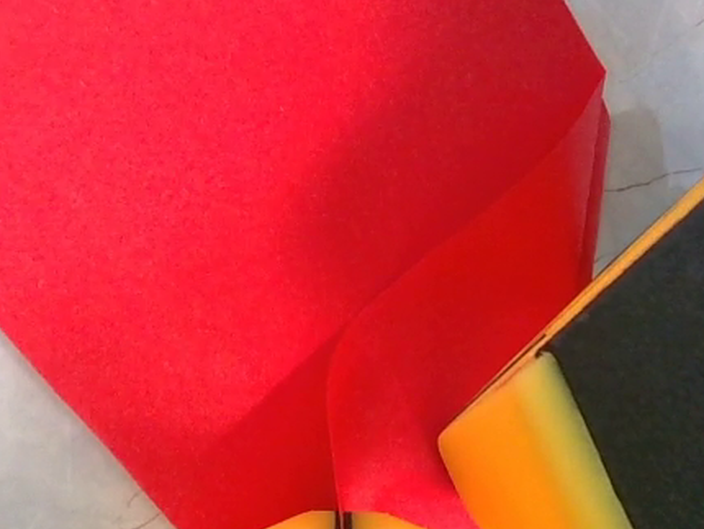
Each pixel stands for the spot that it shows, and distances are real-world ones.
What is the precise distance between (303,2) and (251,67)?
0.042 ft

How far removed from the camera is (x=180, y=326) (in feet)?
0.279

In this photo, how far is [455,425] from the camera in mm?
86

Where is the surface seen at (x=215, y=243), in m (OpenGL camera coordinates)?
(-0.019, 0.003, -0.087)

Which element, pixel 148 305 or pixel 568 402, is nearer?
pixel 568 402

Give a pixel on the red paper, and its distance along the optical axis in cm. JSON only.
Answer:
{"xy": [202, 187], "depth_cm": 8.7}

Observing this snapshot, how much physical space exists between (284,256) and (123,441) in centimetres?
3.3

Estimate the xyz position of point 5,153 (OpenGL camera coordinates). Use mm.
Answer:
(-43, 14, -79)

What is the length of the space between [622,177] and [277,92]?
0.205ft

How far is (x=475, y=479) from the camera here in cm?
8.5

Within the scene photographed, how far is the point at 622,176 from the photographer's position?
0.373 ft

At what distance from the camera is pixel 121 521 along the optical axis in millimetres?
83

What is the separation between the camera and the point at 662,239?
56mm

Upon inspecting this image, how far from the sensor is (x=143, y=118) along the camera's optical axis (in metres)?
0.085

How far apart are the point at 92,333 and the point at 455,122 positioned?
0.202 feet

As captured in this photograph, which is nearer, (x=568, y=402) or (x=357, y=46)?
(x=568, y=402)

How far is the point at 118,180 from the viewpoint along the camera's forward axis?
83 mm

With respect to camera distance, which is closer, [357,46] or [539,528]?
[539,528]
